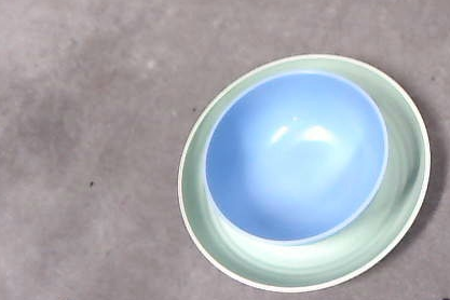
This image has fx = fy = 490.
quick one: in the image, would the green plate located at column 263, row 264 go down or up to get to the blue bowl located at column 297, row 151? Answer: up
Is the width of the blue bowl located at column 297, row 151 small enough for fingers that open to 30 cm? Answer: Yes.
Is the green plate located at column 263, row 264 too wide to grasp if the fingers open to 40 cm? Answer: No.
